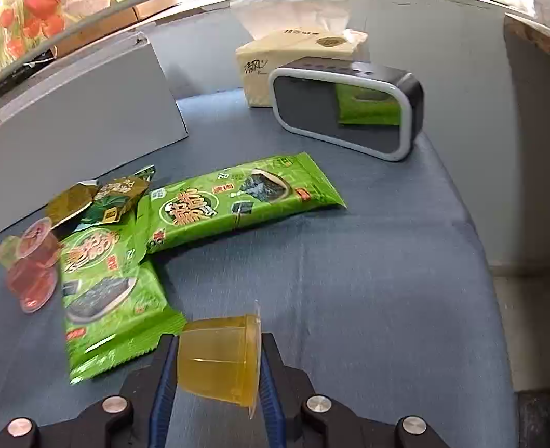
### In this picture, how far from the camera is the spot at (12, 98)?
About 0.524 m.

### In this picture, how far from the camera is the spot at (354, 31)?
About 0.311 m.

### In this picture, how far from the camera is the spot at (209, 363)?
About 0.110 m.

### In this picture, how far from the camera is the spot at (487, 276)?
About 0.171 m.

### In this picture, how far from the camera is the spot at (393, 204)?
About 0.223 m.

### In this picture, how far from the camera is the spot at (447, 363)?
About 0.139 m.

